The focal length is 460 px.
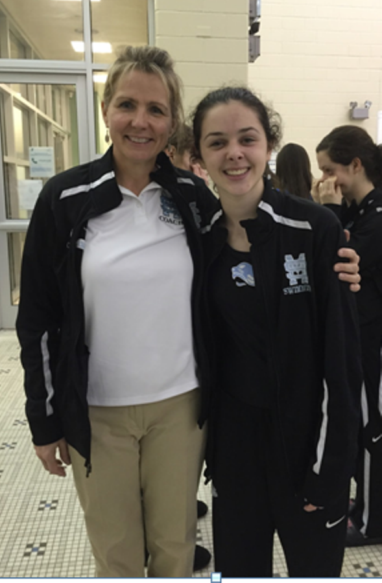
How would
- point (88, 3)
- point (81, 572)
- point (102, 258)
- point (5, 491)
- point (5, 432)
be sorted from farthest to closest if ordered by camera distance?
point (88, 3), point (5, 432), point (5, 491), point (81, 572), point (102, 258)

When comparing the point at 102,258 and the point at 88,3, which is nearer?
the point at 102,258

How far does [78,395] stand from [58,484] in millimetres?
1368

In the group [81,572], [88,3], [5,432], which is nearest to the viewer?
[81,572]

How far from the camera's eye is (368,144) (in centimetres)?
181

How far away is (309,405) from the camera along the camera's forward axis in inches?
45.9

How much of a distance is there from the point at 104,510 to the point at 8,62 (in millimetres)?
4142

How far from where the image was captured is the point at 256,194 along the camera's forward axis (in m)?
1.23

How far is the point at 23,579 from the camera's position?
560mm

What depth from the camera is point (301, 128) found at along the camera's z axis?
6164mm

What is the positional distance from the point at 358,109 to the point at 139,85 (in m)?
5.82

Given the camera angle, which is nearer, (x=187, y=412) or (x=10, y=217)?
(x=187, y=412)

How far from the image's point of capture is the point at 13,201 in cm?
447

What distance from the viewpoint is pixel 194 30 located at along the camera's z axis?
3686mm

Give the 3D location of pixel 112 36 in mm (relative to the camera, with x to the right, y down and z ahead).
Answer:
(-698, -2269, 4090)

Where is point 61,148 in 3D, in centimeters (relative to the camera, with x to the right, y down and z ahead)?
(-124, -137, 439)

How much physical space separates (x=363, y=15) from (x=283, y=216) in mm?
6234

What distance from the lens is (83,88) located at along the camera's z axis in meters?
4.21

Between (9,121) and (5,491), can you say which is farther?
(9,121)

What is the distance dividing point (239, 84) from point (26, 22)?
370 cm

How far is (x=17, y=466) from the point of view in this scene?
2.38m

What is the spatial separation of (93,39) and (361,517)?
4.17m

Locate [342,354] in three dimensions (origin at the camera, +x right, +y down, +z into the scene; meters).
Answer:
(0.36, 0.15, 1.10)
